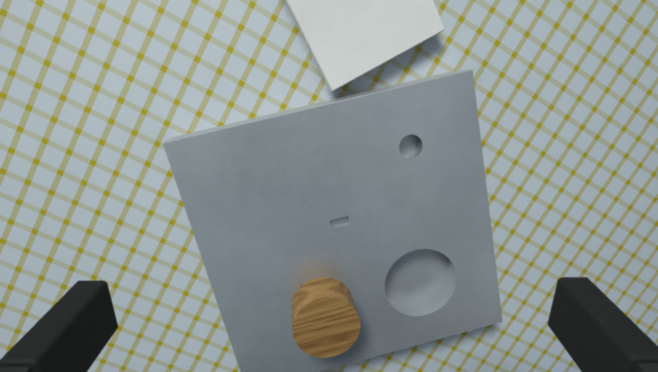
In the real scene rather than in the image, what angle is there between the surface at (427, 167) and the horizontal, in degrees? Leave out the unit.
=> 0
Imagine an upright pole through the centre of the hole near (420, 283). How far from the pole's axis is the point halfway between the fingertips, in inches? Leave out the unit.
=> 3
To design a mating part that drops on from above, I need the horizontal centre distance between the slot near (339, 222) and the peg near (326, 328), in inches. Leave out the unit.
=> 2
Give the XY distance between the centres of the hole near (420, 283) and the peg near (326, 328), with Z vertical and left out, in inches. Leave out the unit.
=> 2
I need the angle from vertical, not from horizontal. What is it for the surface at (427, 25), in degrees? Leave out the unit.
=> 90
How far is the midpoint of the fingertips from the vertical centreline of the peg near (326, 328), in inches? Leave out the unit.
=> 3
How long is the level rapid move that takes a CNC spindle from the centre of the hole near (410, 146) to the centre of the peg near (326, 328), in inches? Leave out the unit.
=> 4
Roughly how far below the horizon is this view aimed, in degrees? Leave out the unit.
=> 74
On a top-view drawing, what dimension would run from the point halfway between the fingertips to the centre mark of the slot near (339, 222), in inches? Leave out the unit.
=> 1
